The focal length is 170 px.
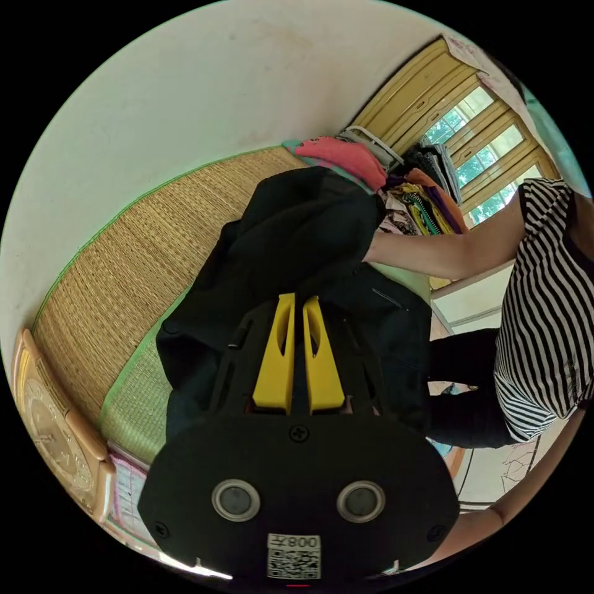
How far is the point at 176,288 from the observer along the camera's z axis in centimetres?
24.0

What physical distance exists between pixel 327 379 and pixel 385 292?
439mm

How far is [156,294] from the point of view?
221 millimetres

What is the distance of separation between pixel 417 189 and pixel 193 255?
2.491ft

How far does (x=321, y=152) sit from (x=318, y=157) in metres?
0.03

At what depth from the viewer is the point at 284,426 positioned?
0.159ft

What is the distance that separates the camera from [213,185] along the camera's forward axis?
33.0cm

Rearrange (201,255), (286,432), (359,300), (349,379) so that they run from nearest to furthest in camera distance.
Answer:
(286,432), (349,379), (201,255), (359,300)

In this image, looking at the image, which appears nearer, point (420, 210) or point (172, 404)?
point (172, 404)

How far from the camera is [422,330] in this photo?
458 mm

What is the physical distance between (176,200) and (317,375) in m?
0.42

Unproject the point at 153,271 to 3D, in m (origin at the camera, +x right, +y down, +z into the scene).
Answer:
(-0.248, -0.050, 0.227)

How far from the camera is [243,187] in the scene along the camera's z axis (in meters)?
0.37

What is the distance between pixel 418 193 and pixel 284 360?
0.76 metres

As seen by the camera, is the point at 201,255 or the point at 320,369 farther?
the point at 201,255

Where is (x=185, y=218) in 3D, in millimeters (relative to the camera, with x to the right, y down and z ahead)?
(-231, -166, 279)

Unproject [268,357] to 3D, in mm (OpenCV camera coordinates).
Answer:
(-15, 26, 78)

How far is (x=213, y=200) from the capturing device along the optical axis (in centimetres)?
31.9

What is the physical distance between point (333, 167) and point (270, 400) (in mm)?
734

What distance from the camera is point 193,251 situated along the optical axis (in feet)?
0.89

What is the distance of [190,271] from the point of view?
0.26m

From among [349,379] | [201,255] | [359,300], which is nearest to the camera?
[349,379]

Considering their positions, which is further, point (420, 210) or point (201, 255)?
point (420, 210)
